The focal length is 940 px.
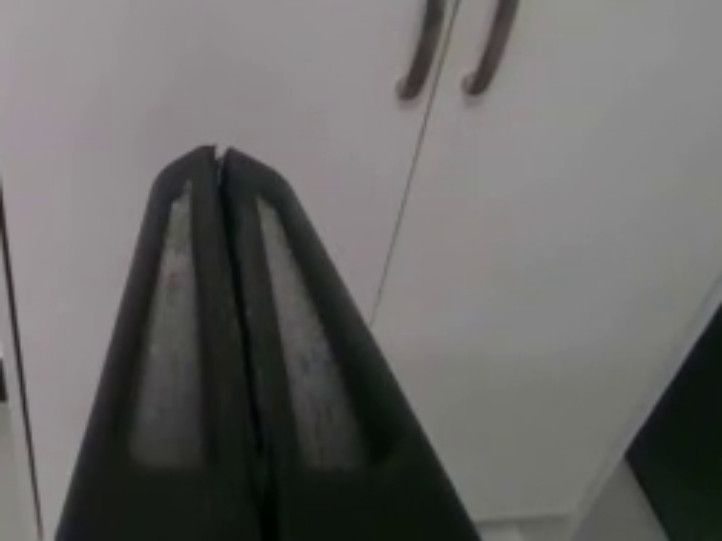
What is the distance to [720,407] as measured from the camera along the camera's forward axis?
115.2 cm

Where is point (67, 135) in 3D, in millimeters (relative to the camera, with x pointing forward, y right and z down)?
(550, -180, -83)

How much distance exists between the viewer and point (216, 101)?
568 mm

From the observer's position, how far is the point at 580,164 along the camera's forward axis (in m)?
0.696

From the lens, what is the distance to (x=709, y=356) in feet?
3.778

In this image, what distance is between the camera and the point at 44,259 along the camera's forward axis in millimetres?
618

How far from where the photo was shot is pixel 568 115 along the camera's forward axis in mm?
660

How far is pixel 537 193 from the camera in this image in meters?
0.707

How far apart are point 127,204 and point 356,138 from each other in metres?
0.156

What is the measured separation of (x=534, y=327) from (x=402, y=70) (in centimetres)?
30.5

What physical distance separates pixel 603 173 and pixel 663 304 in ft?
0.587

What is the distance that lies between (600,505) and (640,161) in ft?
2.268

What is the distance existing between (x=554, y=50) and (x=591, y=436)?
473 mm

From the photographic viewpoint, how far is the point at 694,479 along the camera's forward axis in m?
1.210

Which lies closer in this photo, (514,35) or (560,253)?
(514,35)

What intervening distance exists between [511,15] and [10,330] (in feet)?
1.307

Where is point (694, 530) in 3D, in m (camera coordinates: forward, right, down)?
(1.223, 0.374, 0.301)

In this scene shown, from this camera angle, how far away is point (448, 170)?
66.8 cm

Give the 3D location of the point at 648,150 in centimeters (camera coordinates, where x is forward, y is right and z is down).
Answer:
(70.4, 19.1, -8.4)
